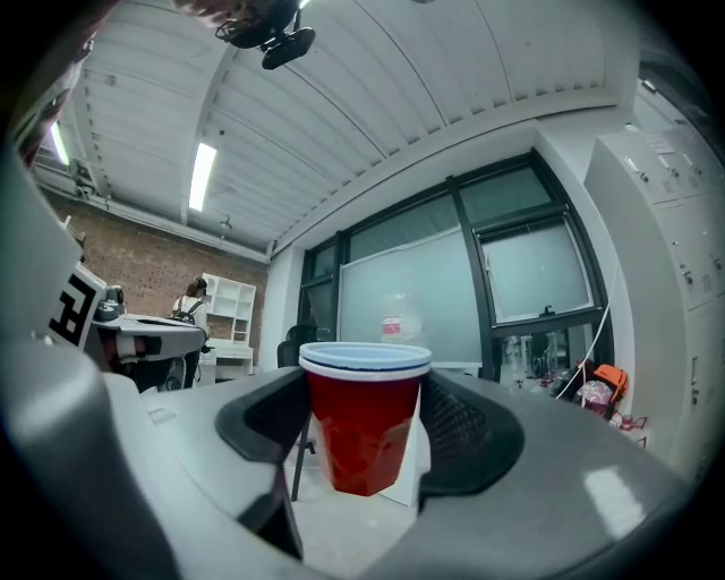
<question>Give me the direct distance from the spot at pixel (421, 169) to the spot at pixel (233, 281). Give it in cm. A rough figure will do. Spell it out.</question>
<answer>three hundred forty-five centimetres</answer>
<question>the spot at pixel (421, 169) further from lens than the spot at pixel (254, 235)</question>
<answer>no</answer>
<question>How do the spot at pixel (364, 337) and the spot at pixel (233, 281) compare, which is closer to the camera?</question>
<answer>the spot at pixel (364, 337)</answer>
<question>Does the spot at pixel (274, 304) sit beyond the 200 centimetres mark from the camera?</question>
<answer>yes</answer>
<question>How distant is the spot at pixel (364, 337) from the spot at pixel (233, 340)? Give it in cm. A rough figure will do. Spell it out.</question>
<answer>two hundred fifty centimetres</answer>
<question>What's the depth to the spot at pixel (233, 340)? Give it in cm. A rough figure will do. Spell it out.</question>
<answer>two hundred fifty-seven centimetres</answer>
<question>How far away does the spot at pixel (364, 247) sit from the point where this was shot? Give it in cm. A rough figure will do. Spell it out.</question>
<answer>two hundred thirty-three centimetres</answer>
